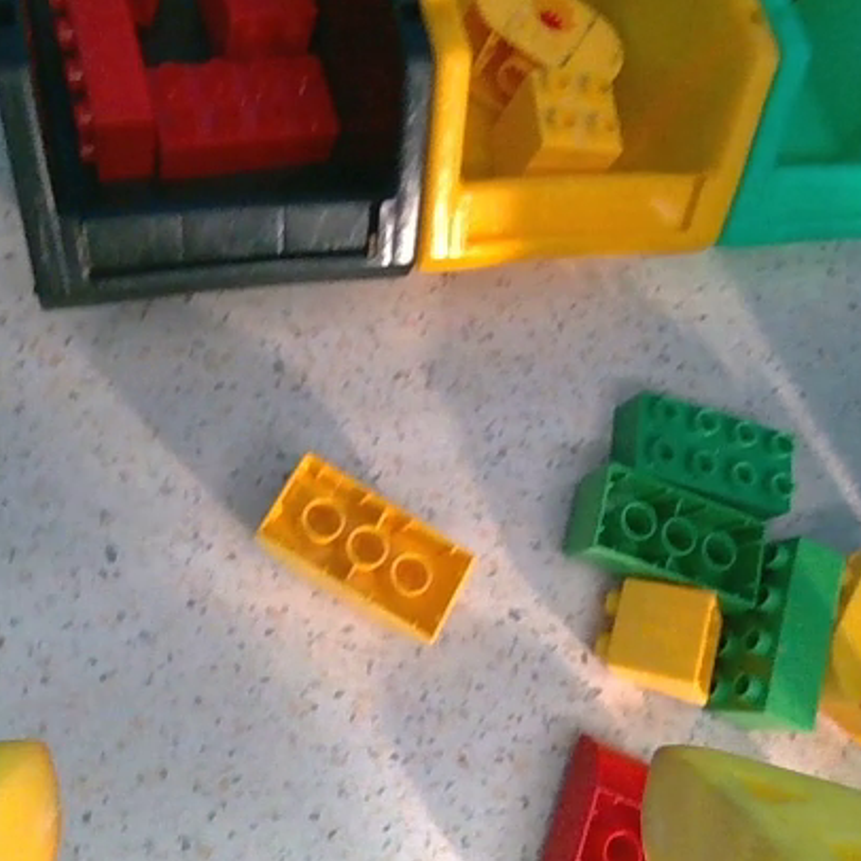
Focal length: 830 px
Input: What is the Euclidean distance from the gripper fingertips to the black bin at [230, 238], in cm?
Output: 19.7 cm
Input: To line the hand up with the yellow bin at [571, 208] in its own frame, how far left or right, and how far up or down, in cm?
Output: right 7.5 cm, up 3.0 cm
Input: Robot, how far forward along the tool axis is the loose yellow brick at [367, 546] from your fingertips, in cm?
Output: 15.6 cm
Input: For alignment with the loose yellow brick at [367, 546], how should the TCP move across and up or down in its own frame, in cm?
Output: right 0.5 cm, down 6.2 cm
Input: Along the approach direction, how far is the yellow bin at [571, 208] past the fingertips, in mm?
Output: 228 mm
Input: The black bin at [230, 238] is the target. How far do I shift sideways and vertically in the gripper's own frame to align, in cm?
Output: left 3.8 cm, up 2.6 cm
